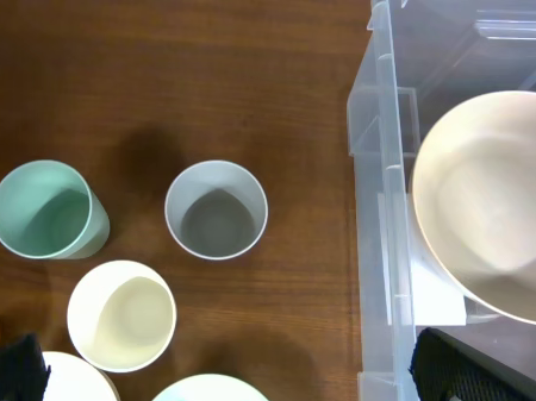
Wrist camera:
Operator: Suppose the picture is mirrored top-to-bottom. Is the white cup at (x=217, y=210) then to the right or left of the green cup at (x=50, y=224)?
Robot: Right
Operator: Which side of centre, right or left, is the only one the green cup at (x=50, y=224) is absent from?
Robot: Right
